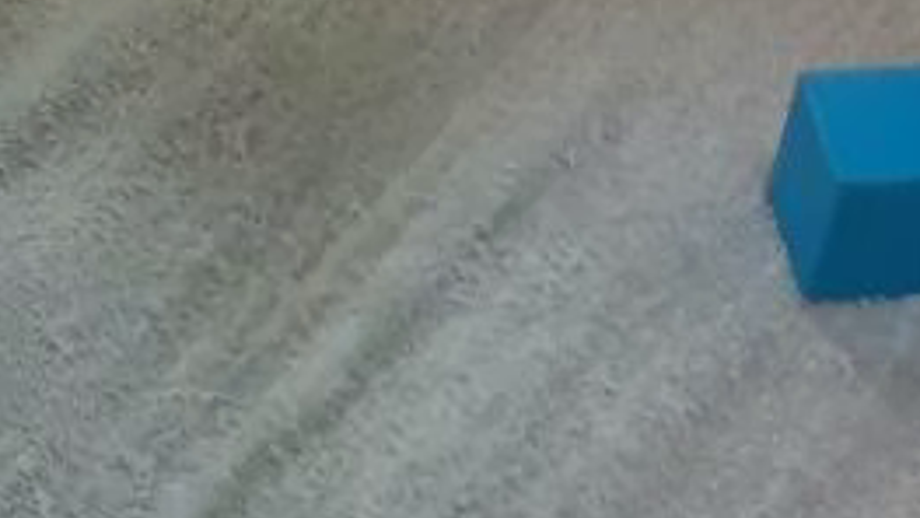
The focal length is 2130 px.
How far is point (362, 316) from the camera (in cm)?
49.3
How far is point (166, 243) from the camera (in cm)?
50.7
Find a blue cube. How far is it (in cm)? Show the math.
Pixel: (890, 176)
Opposite edges: (883, 69), (893, 300)
Apparent size = sqrt((893 - 883)^2 + (300 - 69)^2) = 231 px
Real size ≈ 5.3 cm
Distance from the camera = focal length * real size / apparent size = 2130 * 5.3 / 231 = 48.9 cm
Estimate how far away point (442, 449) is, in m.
0.469
